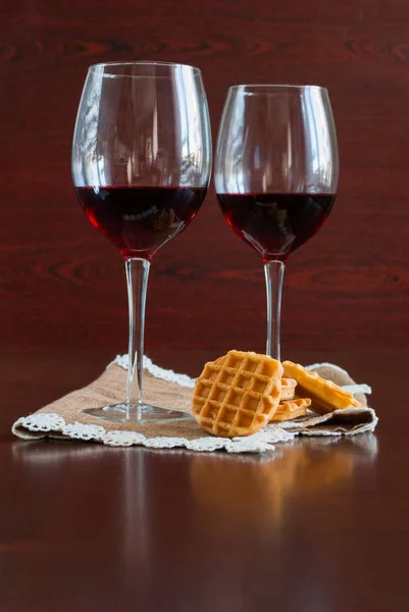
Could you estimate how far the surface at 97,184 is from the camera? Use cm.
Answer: 96.6
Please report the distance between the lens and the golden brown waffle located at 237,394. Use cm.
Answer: 93.0
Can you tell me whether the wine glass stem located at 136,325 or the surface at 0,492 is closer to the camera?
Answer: surface at 0,492
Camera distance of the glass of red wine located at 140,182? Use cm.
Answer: 95.5
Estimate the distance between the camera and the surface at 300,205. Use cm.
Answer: 100.4
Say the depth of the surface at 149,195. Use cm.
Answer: 96.7
